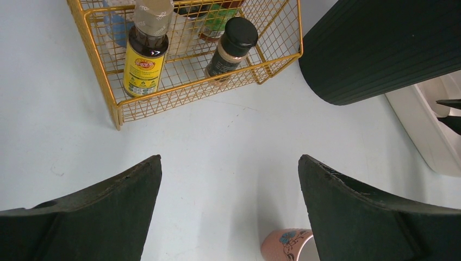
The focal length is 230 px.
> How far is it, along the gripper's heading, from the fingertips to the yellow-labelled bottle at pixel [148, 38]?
About 11.2 cm
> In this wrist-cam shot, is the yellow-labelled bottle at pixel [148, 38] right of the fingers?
No
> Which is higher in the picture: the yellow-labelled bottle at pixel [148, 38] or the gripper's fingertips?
The yellow-labelled bottle at pixel [148, 38]
